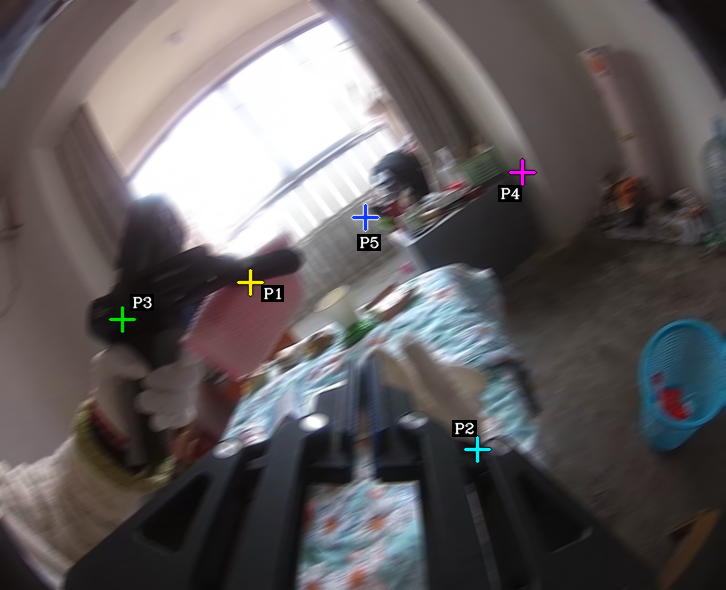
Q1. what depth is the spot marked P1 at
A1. 0.178 m

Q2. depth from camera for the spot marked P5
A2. 2.411 m

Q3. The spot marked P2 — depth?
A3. 0.070 m

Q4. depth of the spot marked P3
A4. 0.140 m

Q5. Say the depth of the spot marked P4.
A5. 1.065 m

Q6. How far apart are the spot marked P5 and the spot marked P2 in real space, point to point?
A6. 2.468 m

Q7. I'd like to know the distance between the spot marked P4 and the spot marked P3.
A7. 1.453 m

